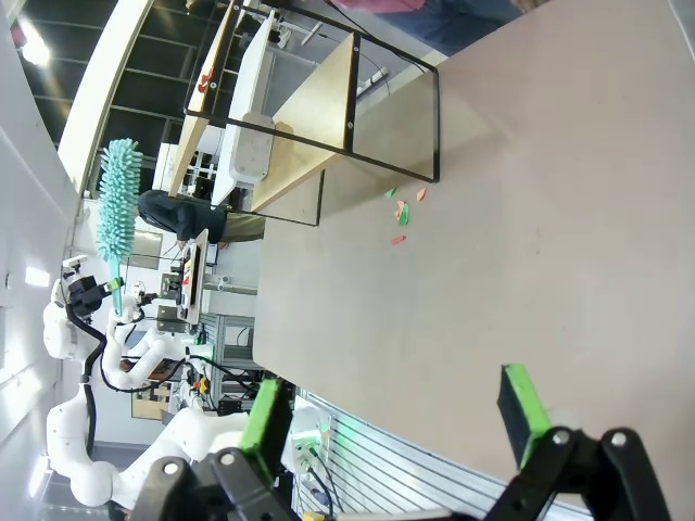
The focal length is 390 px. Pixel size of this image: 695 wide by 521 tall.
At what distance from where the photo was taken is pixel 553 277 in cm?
37.6

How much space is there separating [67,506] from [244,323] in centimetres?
332.6

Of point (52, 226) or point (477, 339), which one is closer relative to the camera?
point (477, 339)

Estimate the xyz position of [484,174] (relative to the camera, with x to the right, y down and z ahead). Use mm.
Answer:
(177, -122, 479)

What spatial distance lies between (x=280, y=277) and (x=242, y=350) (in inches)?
68.81

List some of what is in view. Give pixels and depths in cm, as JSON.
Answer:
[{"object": "shelf", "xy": [294, 113], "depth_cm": 66.3}]

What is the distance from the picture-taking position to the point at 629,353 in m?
0.288

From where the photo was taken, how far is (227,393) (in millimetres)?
2483

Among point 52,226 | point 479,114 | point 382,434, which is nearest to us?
point 479,114

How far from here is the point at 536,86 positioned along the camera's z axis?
0.409 metres

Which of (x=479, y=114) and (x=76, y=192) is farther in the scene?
(x=76, y=192)

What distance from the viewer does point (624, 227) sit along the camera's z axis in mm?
307

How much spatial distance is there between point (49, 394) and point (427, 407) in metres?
5.488

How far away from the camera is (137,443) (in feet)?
15.938

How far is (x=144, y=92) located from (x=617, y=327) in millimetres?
5463

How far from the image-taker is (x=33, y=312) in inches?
126.03

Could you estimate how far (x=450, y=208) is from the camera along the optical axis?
53.2 cm

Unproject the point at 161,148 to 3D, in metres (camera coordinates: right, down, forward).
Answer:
(-2.350, -1.501, 4.361)
